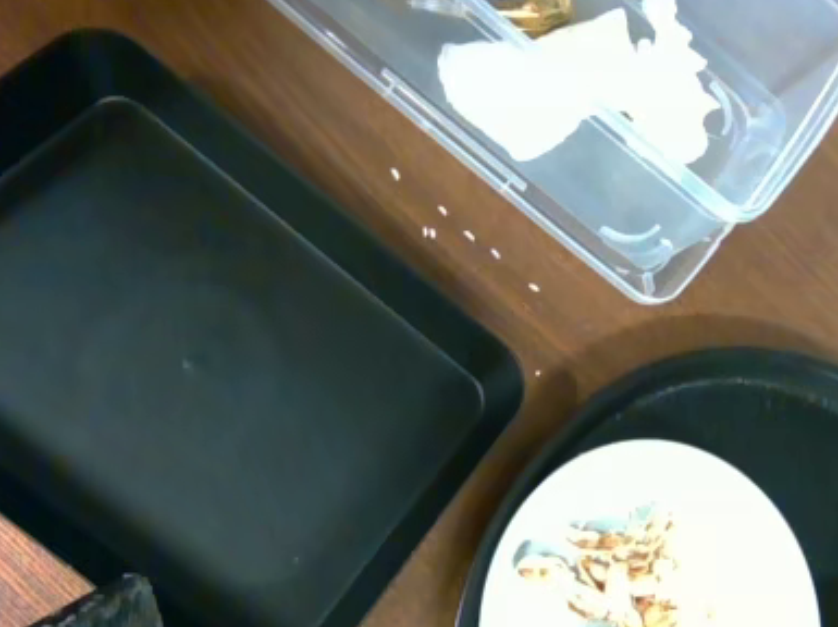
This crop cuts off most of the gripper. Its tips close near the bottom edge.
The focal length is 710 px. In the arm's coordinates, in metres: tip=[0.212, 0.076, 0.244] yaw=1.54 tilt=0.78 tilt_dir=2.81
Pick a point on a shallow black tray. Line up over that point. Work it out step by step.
Shallow black tray: at (118, 323)
Where the gripper would land: (349, 573)
Gap right in the picture ~ -0.115 m
Gap up in the picture ~ 0.110 m
Picture right, in the arm's axes = (cos(yaw), sin(yaw)) = (cos(1.54), sin(1.54)) = (0.031, 1.000)
Picture up, in the arm's axes = (-sin(yaw), cos(yaw)) = (-1.000, 0.031)
Move = gap right * picture right + gap up * picture up = -0.115 * (0.031, 1.000) + 0.110 * (-1.000, 0.031) = (-0.114, -0.112) m
Goal = tip + move = (0.212, 0.076) + (-0.114, -0.112) = (0.098, -0.036) m
Distance to move = sqrt((-0.114)**2 + (-0.112)**2) = 0.160 m
Already lined up (within 0.02 m)? 0.160 >= 0.02, so no
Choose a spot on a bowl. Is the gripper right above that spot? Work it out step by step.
Bowl: at (630, 480)
Where the gripper would land: (349, 573)
Gap right in the picture ~ 0.141 m
Gap up in the picture ~ 0.049 m
Picture right, in the arm's axes = (cos(yaw), sin(yaw)) = (cos(1.54), sin(1.54)) = (0.031, 1.000)
Picture up, in the arm's axes = (-sin(yaw), cos(yaw)) = (-1.000, 0.031)
Move = gap right * picture right + gap up * picture up = 0.141 * (0.031, 1.000) + 0.049 * (-1.000, 0.031) = (-0.045, 0.143) m
Goal = tip + move = (0.212, 0.076) + (-0.045, 0.143) = (0.167, 0.219) m
Distance to move = sqrt((-0.045)**2 + 0.143**2) = 0.150 m
Lined up (within 0.02 m)? 0.150 >= 0.02, so no
